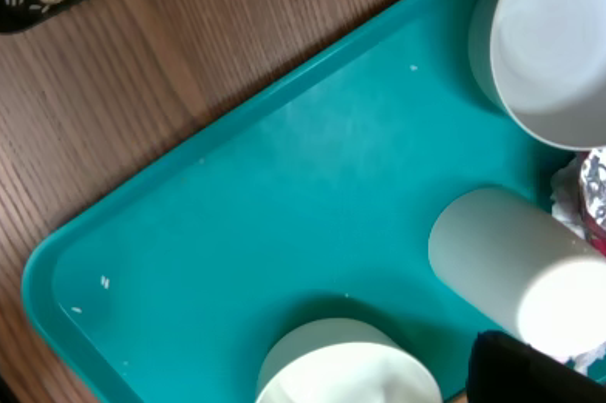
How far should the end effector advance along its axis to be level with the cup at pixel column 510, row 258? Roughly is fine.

approx. 0.14 m

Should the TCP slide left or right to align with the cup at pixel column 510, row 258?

right

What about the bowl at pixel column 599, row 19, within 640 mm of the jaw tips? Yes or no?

yes

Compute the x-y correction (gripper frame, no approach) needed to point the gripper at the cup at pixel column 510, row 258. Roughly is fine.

right: 0.14 m; down: 0.08 m

